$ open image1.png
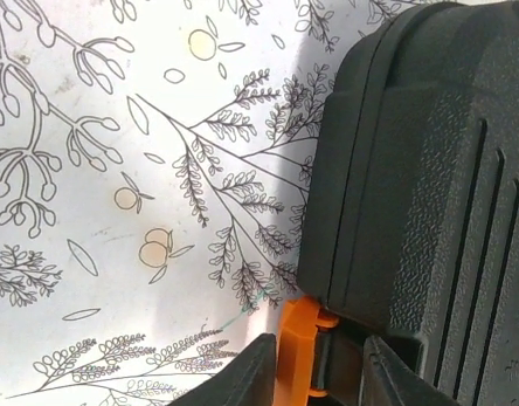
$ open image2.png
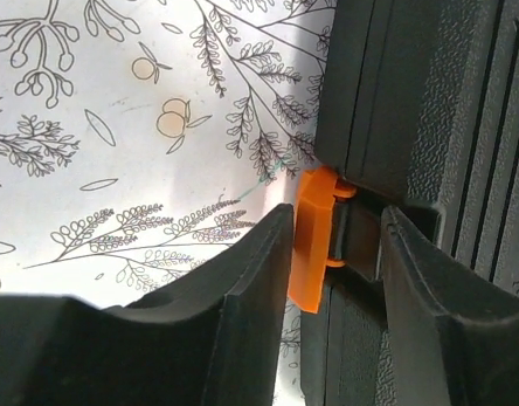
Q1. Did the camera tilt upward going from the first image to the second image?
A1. no

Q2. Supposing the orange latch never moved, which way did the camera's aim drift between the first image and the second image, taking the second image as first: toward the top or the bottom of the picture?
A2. the top

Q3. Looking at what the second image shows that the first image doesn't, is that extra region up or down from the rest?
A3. down

